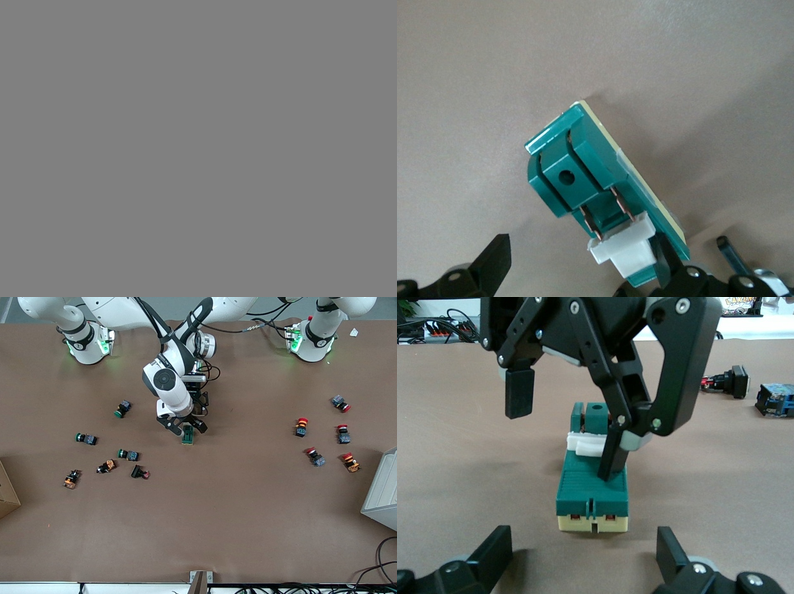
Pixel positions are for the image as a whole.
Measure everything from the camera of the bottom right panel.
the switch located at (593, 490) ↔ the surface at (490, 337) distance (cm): 12.1
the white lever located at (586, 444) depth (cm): 16.3
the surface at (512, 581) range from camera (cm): 13.3
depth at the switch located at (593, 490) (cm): 14.9
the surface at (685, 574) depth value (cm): 10.1
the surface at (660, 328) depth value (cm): 10.9
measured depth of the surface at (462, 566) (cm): 10.8
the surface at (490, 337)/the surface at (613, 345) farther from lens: surface at (490, 337)
